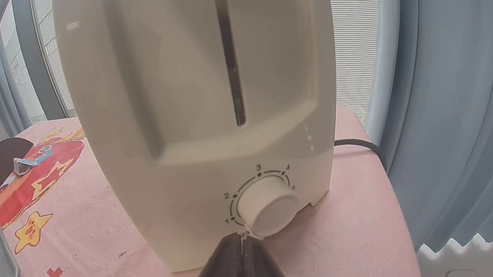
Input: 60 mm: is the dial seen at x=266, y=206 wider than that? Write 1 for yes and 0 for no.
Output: 0
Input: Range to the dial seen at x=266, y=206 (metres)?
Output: 0.081
